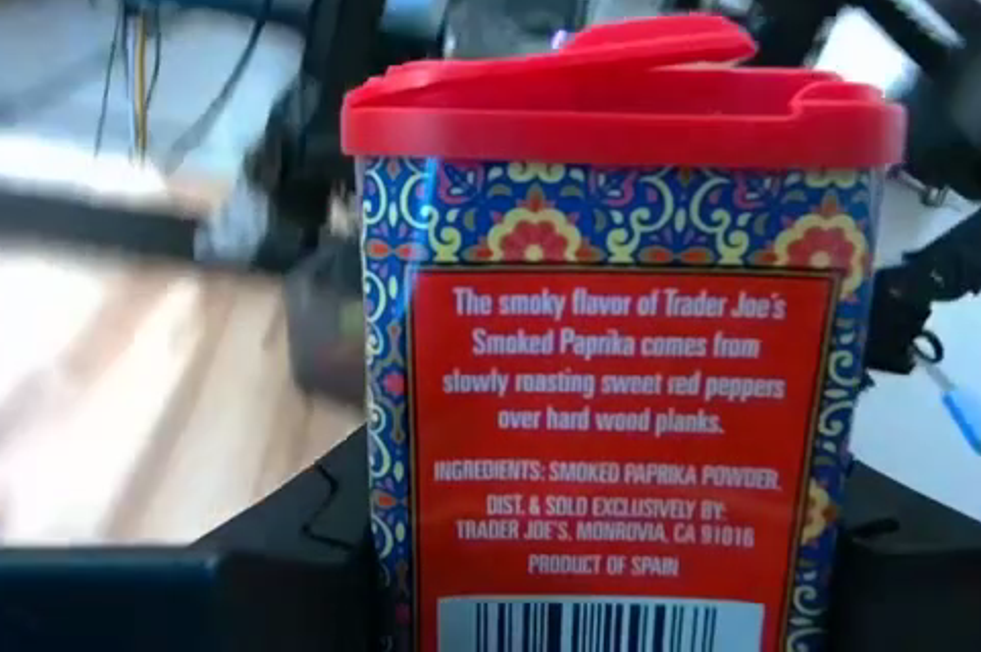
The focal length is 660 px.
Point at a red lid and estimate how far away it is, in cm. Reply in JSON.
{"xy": [612, 100], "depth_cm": 5.3}
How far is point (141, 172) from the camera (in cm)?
69.6
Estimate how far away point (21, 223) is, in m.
0.56
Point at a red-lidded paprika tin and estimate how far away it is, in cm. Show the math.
Pixel: (623, 186)
Edge pixels: (368, 334), (863, 334)
Size in pixels = 863 − 368 = 495 px
True size ≈ 4.0 cm
Distance from the camera = focal length × true size / size in pixels = 660 × 4.0 / 495 = 5.3 cm
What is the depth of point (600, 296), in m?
0.05
